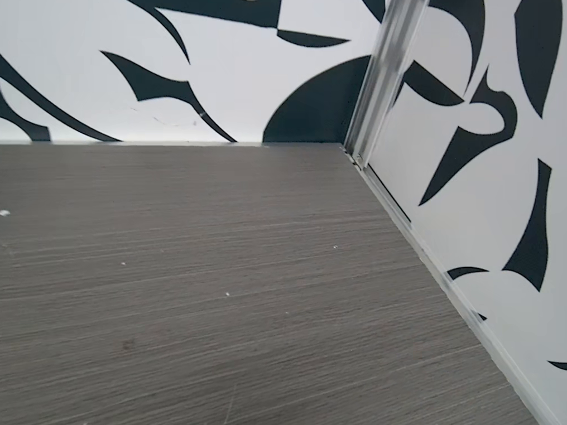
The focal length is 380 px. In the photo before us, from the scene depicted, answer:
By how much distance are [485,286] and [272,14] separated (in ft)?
1.300

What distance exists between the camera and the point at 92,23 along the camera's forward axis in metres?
0.426

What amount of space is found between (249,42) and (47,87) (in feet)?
0.768

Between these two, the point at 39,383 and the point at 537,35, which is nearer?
the point at 39,383

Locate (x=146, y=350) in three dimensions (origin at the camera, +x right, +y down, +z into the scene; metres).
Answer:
(-0.101, 0.096, 0.273)

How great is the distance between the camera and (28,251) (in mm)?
323

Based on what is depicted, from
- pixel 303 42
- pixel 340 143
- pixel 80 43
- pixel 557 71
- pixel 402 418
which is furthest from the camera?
pixel 340 143

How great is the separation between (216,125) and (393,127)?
0.840ft

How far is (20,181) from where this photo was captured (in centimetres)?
38.5

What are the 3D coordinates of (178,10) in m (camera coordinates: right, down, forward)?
(-0.116, -0.208, 0.446)

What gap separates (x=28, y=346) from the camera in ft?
0.856

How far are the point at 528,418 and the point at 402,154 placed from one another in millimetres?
353

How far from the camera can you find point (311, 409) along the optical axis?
261mm

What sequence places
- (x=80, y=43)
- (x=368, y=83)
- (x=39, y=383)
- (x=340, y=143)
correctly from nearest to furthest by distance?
(x=39, y=383), (x=80, y=43), (x=368, y=83), (x=340, y=143)

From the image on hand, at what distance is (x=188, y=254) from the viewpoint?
0.354 m

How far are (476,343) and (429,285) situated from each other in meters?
0.070

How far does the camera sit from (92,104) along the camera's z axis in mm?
471

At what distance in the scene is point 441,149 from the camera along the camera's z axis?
0.475 metres

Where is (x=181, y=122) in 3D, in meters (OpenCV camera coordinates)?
(-0.135, -0.109, 0.518)

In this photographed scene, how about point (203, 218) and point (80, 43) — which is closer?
point (203, 218)

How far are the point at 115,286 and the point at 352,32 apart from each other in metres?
0.425

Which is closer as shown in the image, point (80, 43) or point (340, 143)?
point (80, 43)

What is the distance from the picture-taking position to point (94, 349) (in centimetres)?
26.7
